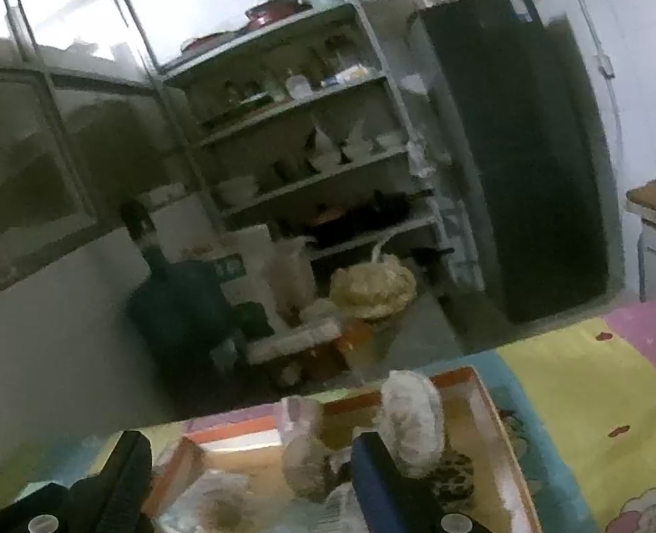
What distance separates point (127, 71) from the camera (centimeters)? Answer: 178.4cm
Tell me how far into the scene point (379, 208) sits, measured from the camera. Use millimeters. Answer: 1993mm
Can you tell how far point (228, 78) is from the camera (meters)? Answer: 2.059m
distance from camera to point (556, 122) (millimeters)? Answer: 1621mm
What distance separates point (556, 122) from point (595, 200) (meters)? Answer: 0.419m
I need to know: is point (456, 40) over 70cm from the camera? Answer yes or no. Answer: yes
